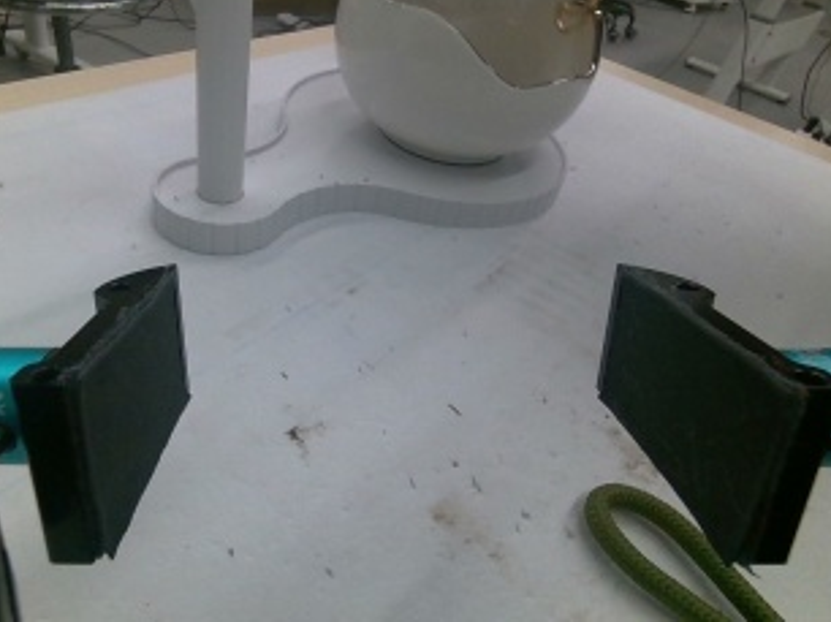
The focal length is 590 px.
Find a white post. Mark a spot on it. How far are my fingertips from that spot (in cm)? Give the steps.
Where the fingertips would meet: at (392, 335), depth ≈ 11.4 cm
White post: at (224, 9), depth ≈ 20.6 cm
Forward = object depth − fingertip depth = 20.6 − 11.4 = 9.2 cm
Right of the fingertips ≈ -5.1 cm
Down from the fingertips ≈ -10.8 cm
Distance = √(forward² + right² + down²) = √(9.2² + (-5.1)² + (-10.8)²) = 15.1 cm
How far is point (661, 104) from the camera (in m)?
0.491
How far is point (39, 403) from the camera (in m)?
0.069
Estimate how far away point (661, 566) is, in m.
0.172
